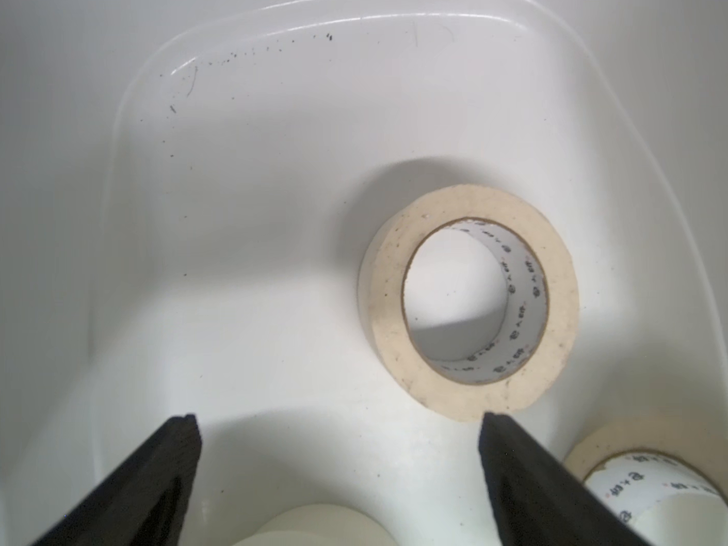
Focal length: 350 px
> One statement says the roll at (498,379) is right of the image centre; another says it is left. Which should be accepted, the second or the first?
The first.
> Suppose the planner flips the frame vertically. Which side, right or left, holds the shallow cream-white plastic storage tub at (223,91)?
Left.
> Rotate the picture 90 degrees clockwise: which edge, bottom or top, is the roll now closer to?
Bottom.
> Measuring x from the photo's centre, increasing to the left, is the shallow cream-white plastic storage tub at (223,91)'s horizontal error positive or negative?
Positive.
